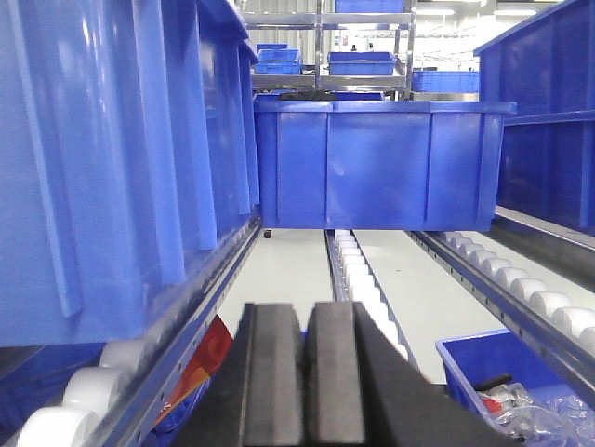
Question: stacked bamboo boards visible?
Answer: No.

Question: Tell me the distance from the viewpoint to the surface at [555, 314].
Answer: 13.0 in.

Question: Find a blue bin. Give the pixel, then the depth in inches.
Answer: [112, 158], 7.8 in

